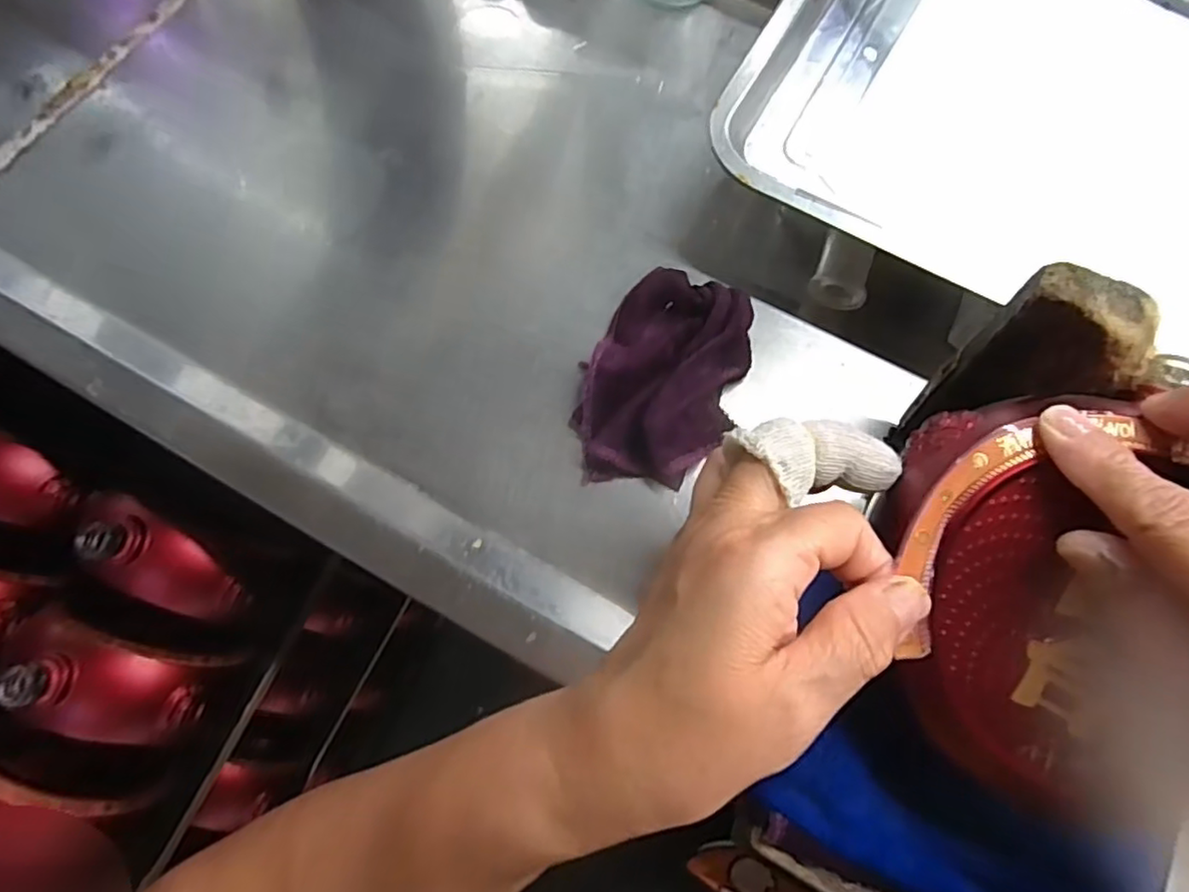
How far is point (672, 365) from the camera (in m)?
0.33
